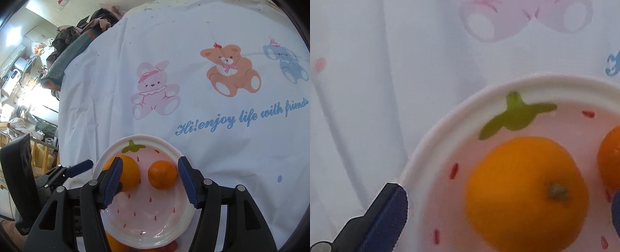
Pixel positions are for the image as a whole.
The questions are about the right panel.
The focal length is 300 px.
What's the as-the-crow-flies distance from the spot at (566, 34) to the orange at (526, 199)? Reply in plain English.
Between the spot at (566, 34) and the orange at (526, 199), the distance is 0.134 m.

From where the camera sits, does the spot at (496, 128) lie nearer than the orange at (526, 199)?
no

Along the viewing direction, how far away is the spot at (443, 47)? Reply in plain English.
From the viewpoint of this photo, the spot at (443, 47) is 0.193 m away.

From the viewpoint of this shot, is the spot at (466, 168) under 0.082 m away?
no

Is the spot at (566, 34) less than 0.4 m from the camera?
yes

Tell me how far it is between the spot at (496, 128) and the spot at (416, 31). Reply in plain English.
The direct distance between the spot at (496, 128) and the spot at (416, 31) works out to 0.086 m.

